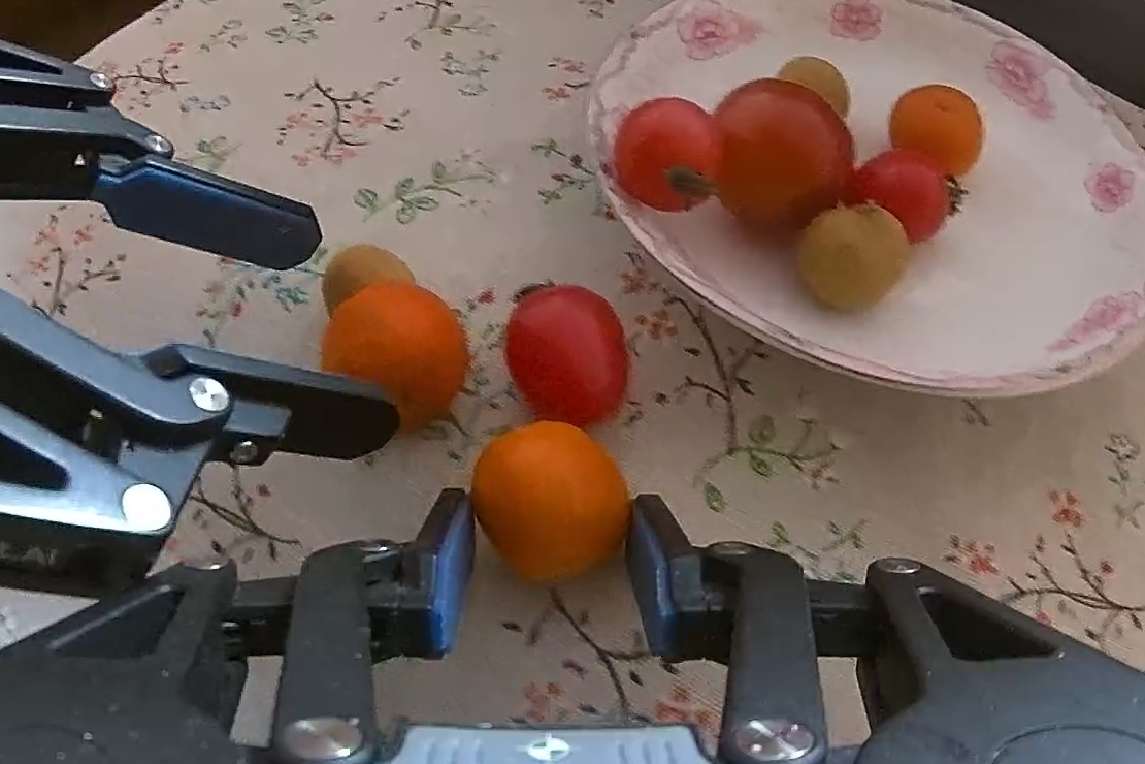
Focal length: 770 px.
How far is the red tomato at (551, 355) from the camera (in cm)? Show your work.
Actual span ≈ 2.9 cm
Edge pixels: (505, 355), (627, 355)
Apparent span = 627 - 505 = 122 px
Depth = focal length × actual span / apparent span = 770 × 2.9 / 122 = 18.3 cm
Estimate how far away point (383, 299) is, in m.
0.18
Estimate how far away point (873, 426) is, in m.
0.18
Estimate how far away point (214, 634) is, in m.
0.08
